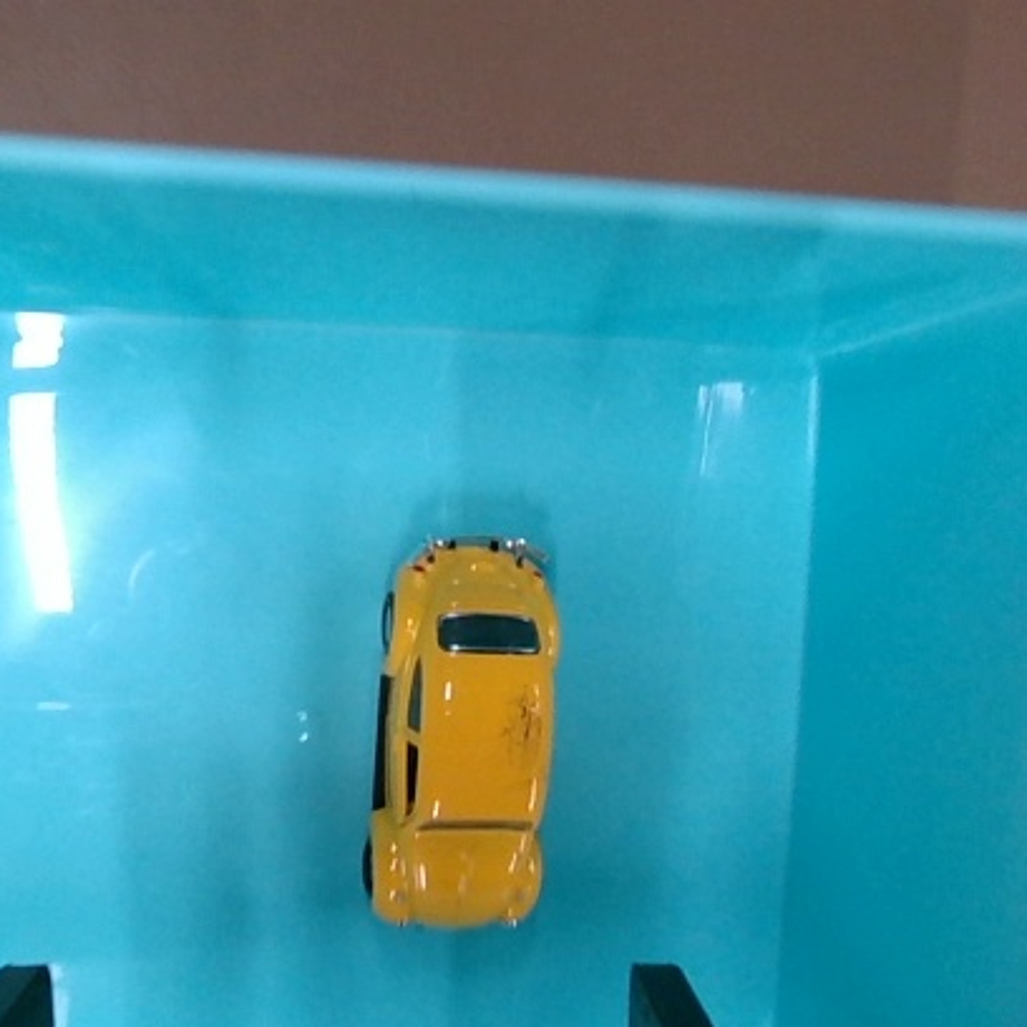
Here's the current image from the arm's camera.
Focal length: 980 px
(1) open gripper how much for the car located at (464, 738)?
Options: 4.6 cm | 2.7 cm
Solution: 4.6 cm
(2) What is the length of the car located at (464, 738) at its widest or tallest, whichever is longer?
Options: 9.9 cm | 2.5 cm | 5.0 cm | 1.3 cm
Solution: 9.9 cm
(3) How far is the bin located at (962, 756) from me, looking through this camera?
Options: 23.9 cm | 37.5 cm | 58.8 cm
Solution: 23.9 cm
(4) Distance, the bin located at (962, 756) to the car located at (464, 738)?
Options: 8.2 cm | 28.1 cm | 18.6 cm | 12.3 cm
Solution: 12.3 cm
